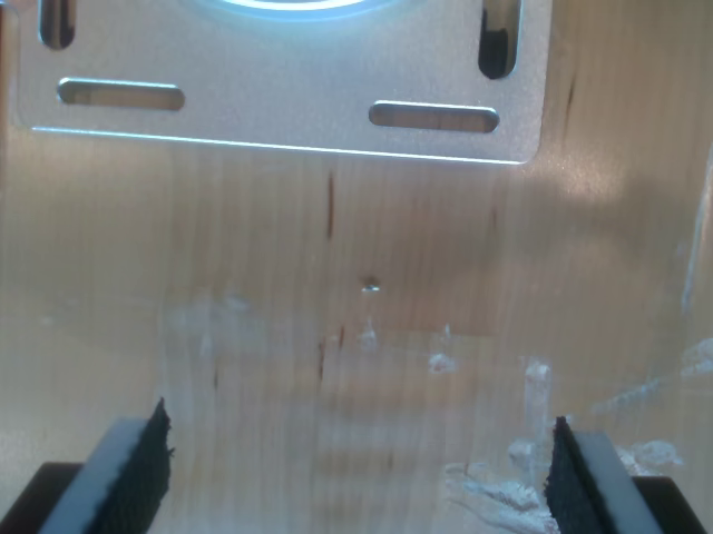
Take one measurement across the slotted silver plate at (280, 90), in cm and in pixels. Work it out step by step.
True size ≈ 12.9 cm
Edges: (18, 82), (545, 82)
Size in the image = 545 - 18 = 527 px
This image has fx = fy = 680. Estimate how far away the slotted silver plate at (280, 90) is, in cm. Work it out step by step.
Distance = focal length * true size / size in the image = 680 * 12.9 / 527 = 16.6 cm
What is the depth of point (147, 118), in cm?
16.9
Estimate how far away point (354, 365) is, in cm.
17.8
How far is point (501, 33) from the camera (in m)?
0.166
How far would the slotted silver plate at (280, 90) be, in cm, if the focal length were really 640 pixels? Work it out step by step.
Distance = focal length * true size / size in the image = 640 * 12.9 / 527 = 15.7 cm
